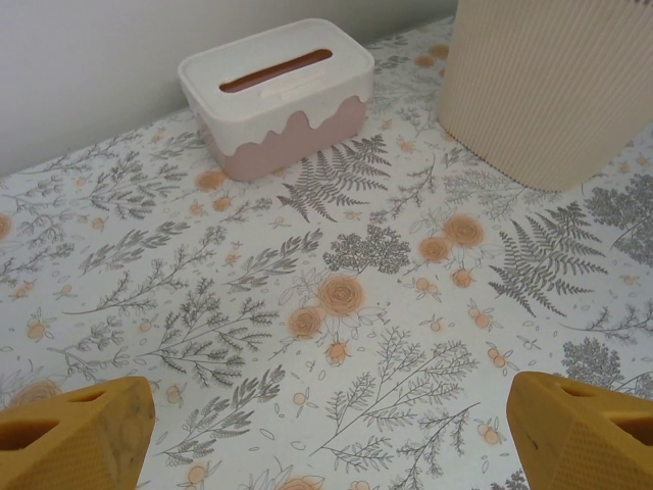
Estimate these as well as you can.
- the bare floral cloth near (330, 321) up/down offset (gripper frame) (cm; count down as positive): 14.2
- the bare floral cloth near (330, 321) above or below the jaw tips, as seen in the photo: above
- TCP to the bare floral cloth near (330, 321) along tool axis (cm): 22.4
